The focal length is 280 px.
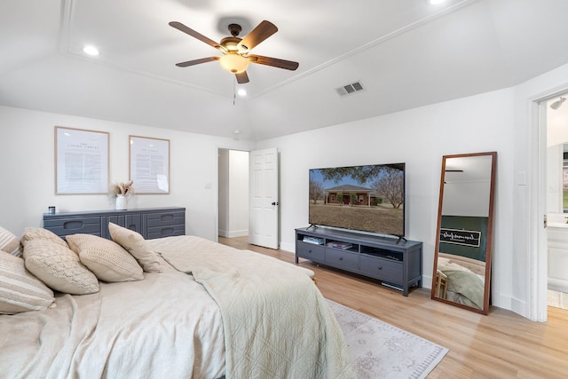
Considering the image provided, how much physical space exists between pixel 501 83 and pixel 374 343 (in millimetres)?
2799

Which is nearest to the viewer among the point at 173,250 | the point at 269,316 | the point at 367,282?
the point at 269,316

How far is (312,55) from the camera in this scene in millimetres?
3115

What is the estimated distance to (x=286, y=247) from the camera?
17.5 ft

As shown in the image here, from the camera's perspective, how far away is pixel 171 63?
336 cm

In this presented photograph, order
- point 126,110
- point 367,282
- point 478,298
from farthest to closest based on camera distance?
point 126,110
point 367,282
point 478,298

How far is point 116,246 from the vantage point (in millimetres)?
1706

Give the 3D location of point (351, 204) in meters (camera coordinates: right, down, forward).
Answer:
(0.96, 0.22, 3.92)

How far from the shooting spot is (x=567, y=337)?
7.47ft

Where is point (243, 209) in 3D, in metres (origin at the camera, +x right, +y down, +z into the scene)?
(-1.03, 0.52, 7.02)

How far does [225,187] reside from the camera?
686 centimetres

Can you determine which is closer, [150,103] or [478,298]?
[478,298]

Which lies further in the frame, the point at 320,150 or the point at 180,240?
the point at 320,150

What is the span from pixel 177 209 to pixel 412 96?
150 inches

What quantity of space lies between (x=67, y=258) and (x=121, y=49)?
254 centimetres

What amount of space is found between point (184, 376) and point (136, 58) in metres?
3.36

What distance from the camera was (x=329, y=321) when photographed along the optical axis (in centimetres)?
160

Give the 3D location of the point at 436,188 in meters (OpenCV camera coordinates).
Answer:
(1.85, -0.01, 3.34)

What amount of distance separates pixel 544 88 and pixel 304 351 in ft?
9.76

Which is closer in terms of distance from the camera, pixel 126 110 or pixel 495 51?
pixel 495 51

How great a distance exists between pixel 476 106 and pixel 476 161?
610 millimetres

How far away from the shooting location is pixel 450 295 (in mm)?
2984

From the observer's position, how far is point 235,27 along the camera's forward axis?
8.30 feet
